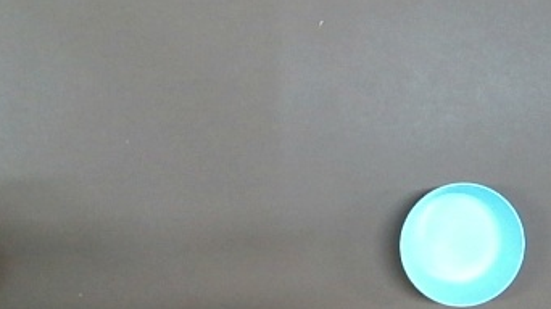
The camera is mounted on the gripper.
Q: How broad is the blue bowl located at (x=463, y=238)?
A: around 12.1 centimetres
